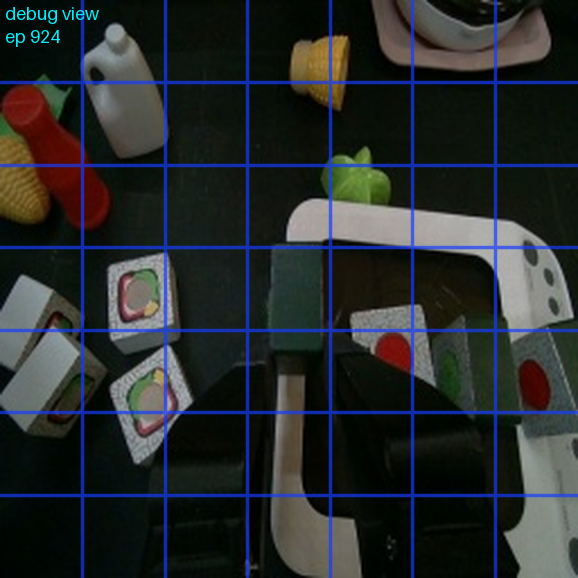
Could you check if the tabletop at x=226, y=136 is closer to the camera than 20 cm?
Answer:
no
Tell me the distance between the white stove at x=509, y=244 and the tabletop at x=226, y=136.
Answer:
about 20.7 cm
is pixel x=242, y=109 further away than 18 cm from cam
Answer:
yes
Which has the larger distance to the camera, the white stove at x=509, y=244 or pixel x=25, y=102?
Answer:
the white stove at x=509, y=244
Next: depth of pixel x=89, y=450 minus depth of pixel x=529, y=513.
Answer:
about 3.9 cm
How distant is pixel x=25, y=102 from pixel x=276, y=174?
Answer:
about 15.4 cm
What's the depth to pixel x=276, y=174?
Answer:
about 26.9 cm
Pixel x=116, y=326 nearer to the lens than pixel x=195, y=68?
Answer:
yes
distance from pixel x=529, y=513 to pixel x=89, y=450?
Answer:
about 24.2 cm
